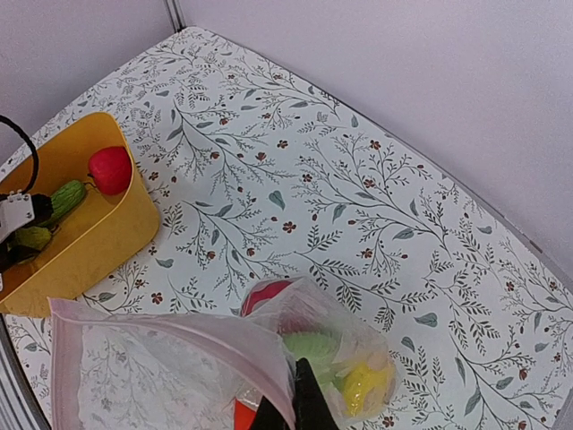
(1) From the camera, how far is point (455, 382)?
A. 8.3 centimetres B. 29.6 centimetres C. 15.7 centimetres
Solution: B.
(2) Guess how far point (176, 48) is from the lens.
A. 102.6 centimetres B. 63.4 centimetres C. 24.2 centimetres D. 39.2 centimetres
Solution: B.
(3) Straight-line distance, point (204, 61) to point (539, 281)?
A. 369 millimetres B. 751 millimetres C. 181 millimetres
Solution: B.
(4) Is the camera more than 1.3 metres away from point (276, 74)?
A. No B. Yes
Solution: A.
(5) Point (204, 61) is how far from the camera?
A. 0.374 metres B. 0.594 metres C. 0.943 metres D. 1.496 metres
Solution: B.
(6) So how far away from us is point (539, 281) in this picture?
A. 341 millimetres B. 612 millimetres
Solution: A.
